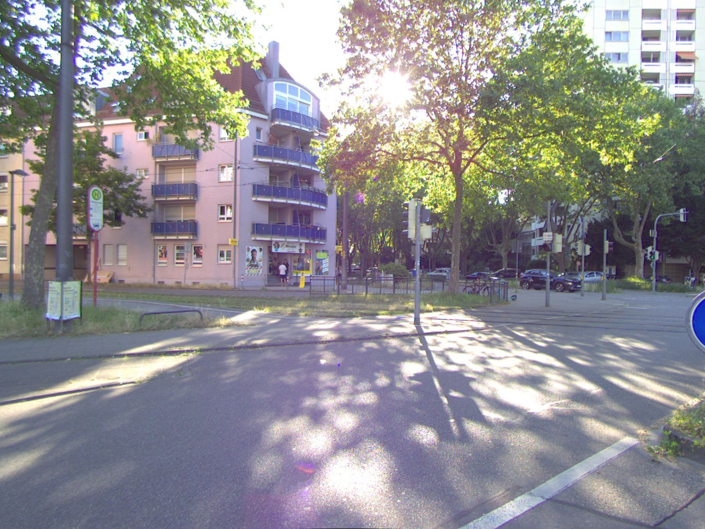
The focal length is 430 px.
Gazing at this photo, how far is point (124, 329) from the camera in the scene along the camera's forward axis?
34.1ft

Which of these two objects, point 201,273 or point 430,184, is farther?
point 201,273

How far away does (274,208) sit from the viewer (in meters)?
34.5

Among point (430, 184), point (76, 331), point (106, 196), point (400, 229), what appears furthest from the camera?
point (106, 196)

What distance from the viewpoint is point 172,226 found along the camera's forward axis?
31.3 m

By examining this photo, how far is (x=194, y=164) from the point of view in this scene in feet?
103

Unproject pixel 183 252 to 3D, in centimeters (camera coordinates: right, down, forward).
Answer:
(-1242, -83, 3182)

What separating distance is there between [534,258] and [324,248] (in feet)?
137

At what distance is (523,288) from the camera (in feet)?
93.7

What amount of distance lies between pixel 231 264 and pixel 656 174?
33999 millimetres

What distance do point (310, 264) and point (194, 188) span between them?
10.4 meters

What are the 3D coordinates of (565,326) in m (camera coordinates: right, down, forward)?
(5.79, 1.63, 11.83)

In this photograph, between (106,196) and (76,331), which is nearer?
(76,331)

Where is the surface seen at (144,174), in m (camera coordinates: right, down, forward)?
(-15.71, -6.53, 32.75)

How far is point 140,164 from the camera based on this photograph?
3278cm

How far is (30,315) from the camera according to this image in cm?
1103

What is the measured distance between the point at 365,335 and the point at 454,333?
2.18 metres

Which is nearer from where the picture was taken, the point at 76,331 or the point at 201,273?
the point at 76,331

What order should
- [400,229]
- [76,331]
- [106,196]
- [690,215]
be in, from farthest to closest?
[690,215], [106,196], [400,229], [76,331]

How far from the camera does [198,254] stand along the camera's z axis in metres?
31.6

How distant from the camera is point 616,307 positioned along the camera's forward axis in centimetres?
1726

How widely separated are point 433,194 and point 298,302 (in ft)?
30.4

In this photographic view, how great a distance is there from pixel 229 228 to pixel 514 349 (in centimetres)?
2562
